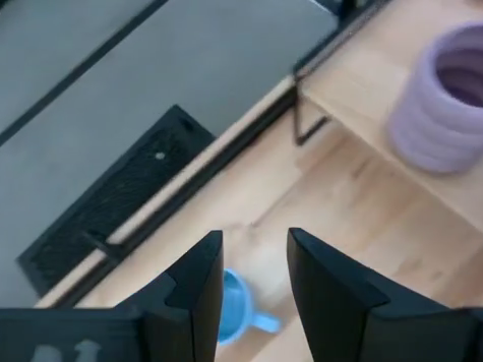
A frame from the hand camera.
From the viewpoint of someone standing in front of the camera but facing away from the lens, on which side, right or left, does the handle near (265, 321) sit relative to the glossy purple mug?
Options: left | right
left
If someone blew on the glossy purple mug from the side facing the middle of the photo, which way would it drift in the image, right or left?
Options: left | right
right
